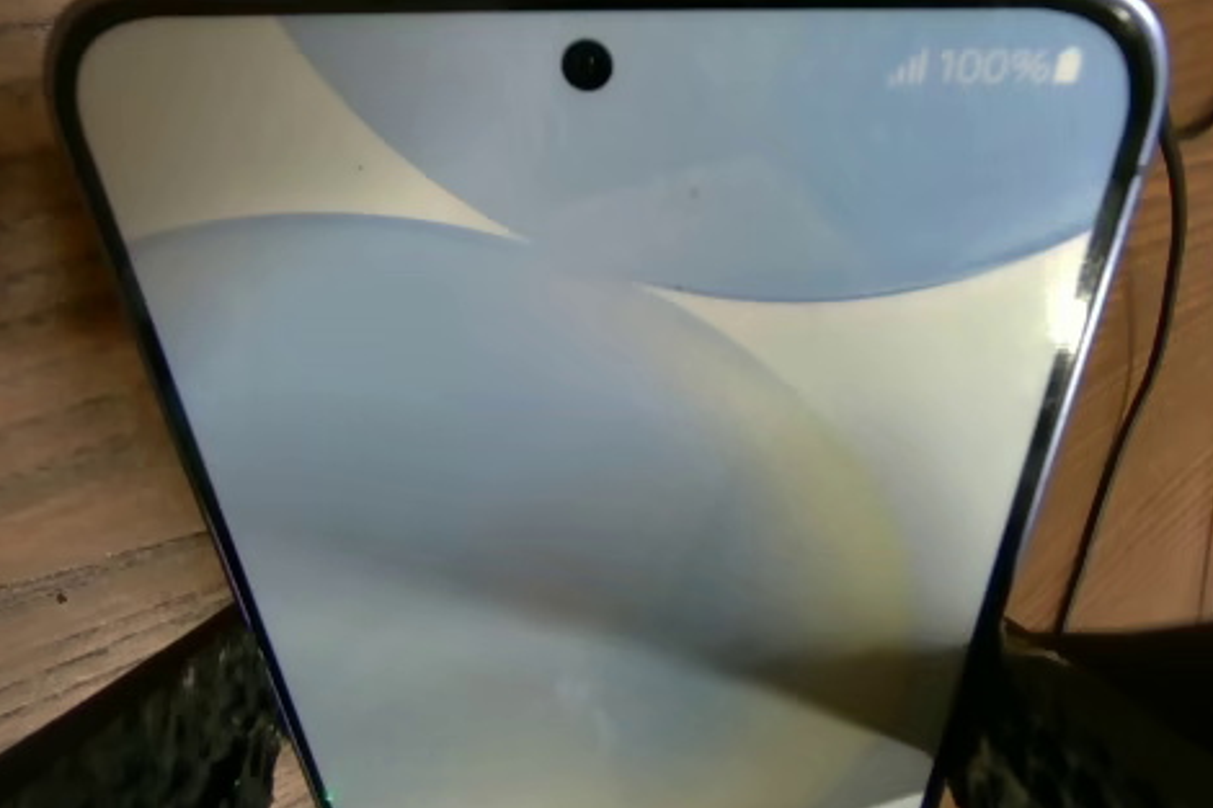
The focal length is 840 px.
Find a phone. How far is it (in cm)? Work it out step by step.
Location: (612, 262)
Edges: (161, 400), (1072, 393)
Span in pixels = √((1072 - 161)² + (400 - 393)²) = 911 px
Real span ≈ 8.1 cm
Depth = focal length · real span / span in pixels = 840 · 8.1 / 911 = 7.5 cm
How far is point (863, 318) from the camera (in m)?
0.070
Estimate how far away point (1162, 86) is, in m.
0.062
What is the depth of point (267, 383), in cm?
7.3
